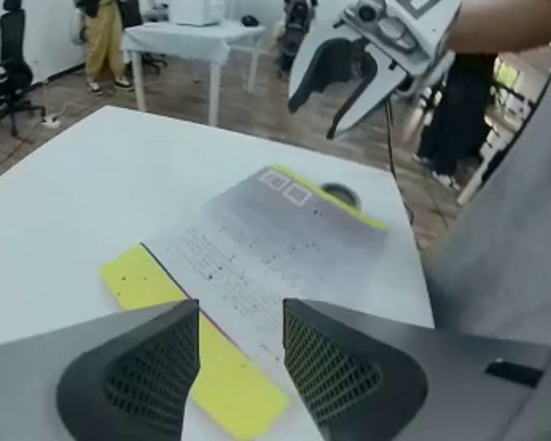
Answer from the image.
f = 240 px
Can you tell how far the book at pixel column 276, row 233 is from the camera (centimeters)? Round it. 27 centimeters
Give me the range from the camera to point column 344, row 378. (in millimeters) 79 millimeters
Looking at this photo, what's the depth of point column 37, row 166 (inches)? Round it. 10 inches
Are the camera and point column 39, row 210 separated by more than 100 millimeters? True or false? true
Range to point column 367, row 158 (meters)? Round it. 2.08 meters
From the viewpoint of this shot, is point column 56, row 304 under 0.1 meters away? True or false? false
